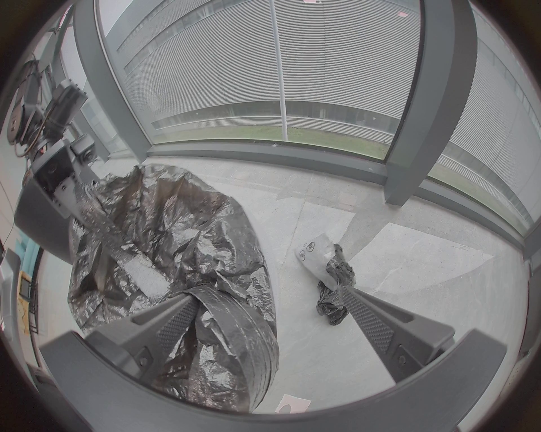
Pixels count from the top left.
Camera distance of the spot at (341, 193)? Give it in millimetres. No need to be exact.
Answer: 430 mm
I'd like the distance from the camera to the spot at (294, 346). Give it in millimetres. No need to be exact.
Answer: 249 mm
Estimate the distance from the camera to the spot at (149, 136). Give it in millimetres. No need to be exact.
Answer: 744 mm
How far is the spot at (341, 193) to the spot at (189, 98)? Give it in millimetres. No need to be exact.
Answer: 740 mm
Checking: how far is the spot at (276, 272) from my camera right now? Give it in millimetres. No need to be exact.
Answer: 343 mm
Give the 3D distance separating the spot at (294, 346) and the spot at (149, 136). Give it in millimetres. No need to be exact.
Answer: 1314 mm
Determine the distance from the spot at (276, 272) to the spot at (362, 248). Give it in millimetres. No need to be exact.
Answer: 233 mm
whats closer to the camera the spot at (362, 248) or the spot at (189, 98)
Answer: the spot at (362, 248)
